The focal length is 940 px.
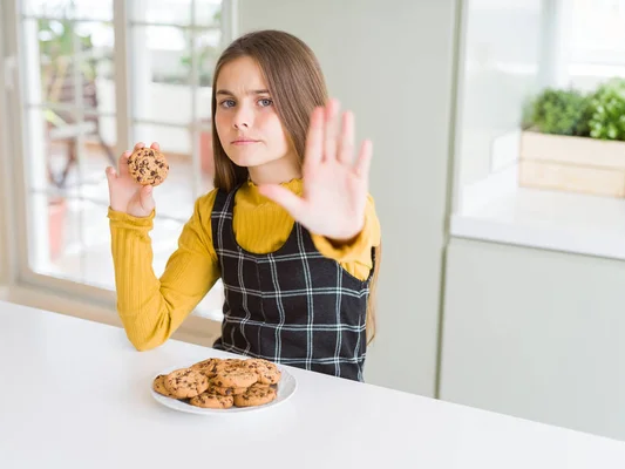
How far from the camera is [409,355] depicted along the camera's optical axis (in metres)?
2.67

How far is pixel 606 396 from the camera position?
2389mm

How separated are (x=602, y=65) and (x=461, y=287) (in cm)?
91

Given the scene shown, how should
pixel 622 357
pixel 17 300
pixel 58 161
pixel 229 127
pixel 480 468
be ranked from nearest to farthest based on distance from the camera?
pixel 480 468
pixel 229 127
pixel 622 357
pixel 17 300
pixel 58 161

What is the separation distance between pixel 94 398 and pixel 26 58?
8.31ft

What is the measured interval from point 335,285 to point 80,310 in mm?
2140

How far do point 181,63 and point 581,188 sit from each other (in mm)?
5327

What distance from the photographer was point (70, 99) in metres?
6.68

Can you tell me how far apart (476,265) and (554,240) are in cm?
22

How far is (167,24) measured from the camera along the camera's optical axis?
3.14 metres

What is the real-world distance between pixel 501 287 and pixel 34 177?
205 centimetres

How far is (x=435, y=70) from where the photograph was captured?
247 cm

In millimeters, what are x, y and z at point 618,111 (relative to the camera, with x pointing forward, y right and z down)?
(2715, 884, -354)

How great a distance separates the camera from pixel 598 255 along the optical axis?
2.33m

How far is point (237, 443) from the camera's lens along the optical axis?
1215 millimetres

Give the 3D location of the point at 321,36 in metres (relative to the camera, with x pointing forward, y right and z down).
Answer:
(2.63, 0.03, -0.56)

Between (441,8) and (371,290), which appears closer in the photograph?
(371,290)

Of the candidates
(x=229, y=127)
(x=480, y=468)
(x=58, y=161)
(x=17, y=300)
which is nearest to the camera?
(x=480, y=468)

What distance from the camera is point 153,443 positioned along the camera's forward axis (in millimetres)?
1210

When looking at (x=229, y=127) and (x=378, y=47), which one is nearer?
(x=229, y=127)

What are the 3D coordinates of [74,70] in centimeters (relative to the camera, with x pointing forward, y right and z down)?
(359, -92, -63)

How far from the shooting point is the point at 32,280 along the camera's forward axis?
3769 mm

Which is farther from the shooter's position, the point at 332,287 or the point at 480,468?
the point at 332,287
